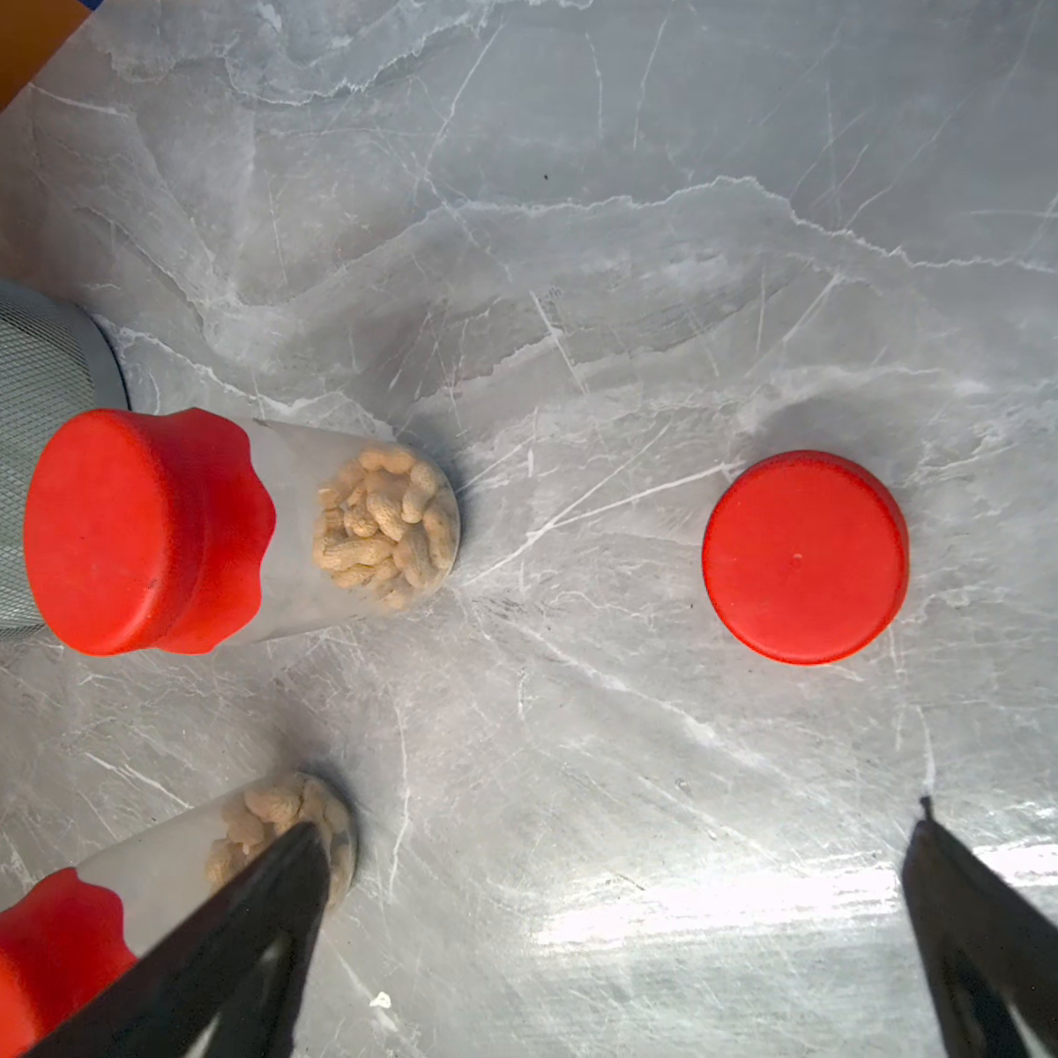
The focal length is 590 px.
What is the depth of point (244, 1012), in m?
0.080
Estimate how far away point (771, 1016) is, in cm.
22.7
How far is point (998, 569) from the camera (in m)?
0.201
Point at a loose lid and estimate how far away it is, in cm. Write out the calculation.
Pixel: (806, 555)
Opposite edges: (701, 558), (909, 558)
Size in pixels = 909 - 701 = 208 px
Physical size ≈ 6.6 cm
Distance from the camera = focal length * physical size / size in pixels = 590 * 6.6 / 208 = 18.7 cm
